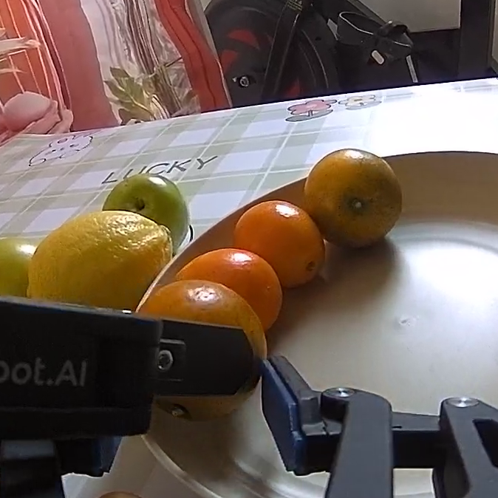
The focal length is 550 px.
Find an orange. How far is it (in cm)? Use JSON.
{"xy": [279, 233], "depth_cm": 21.5}
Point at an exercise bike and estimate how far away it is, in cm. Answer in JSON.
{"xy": [292, 33], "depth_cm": 112.0}
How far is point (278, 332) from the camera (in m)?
0.21
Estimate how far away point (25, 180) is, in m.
0.48
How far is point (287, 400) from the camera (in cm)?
10.3
